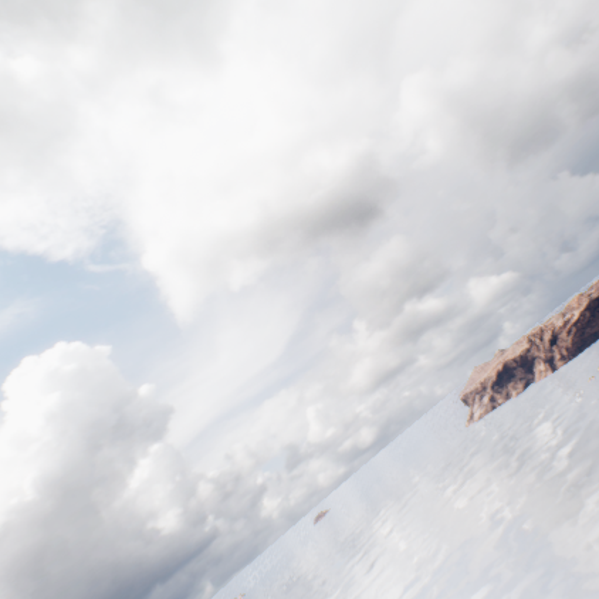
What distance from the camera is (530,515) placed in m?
83.4

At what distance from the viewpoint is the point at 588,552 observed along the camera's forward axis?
61.3 meters

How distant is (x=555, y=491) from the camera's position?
275 ft

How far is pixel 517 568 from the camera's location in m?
71.3

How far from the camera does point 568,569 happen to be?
202ft

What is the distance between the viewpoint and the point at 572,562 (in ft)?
204

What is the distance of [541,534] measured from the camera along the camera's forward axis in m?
74.5

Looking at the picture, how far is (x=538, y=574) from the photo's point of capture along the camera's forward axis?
216 ft

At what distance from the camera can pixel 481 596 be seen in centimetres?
7229
